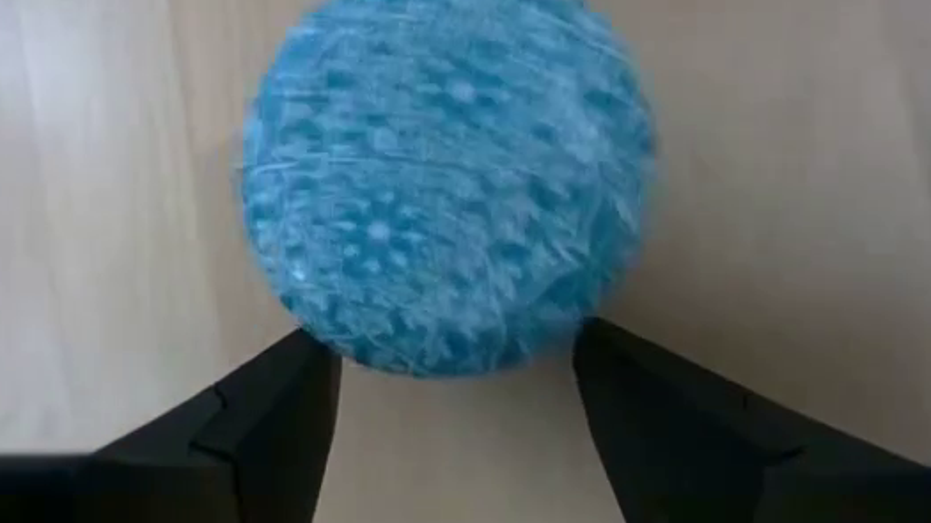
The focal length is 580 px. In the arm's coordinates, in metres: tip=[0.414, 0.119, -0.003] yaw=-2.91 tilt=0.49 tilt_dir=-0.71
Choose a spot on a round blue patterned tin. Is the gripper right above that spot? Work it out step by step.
Round blue patterned tin: at (449, 210)
Spot straight below the gripper: (468, 342)
Error right in the picture ~ 0.006 m (as if seen from straight overhead; perspective puts the point's pixel left of the landing spot)
Error up in the picture ~ 0.021 m
Picture right, in the arm's axes = (cos(yaw), sin(yaw)) = (cos(-2.91), sin(-2.91)) = (-0.973, -0.230)
Picture up, in the arm's axes = (-sin(yaw), cos(yaw)) = (0.230, -0.973)
Move = error right * picture right + error up * picture up = 0.006 * (-0.973, -0.230) + 0.021 * (0.230, -0.973) = (-0.001, -0.022) m
Target = tip + move = (0.414, 0.119) + (-0.001, -0.022) = (0.413, 0.097) m
Distance to move = sqrt((-0.001)**2 + (-0.022)**2) = 0.022 m
Lined up (within 0.02 m)? 0.022 >= 0.02, so no
